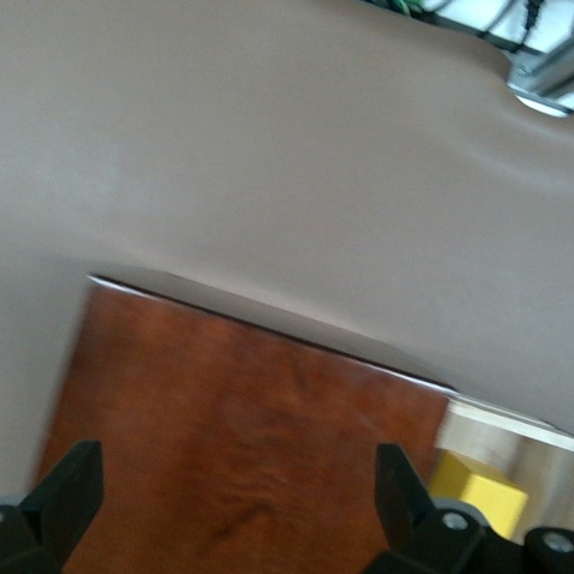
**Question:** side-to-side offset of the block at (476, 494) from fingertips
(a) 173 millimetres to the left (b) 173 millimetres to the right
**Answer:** (b)

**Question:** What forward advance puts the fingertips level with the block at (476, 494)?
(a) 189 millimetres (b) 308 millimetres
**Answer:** (a)

